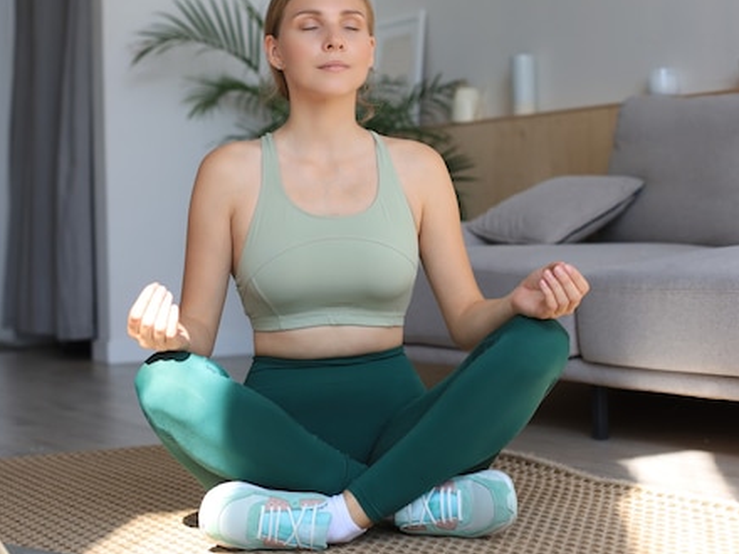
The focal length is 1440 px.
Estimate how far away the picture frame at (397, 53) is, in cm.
551.2
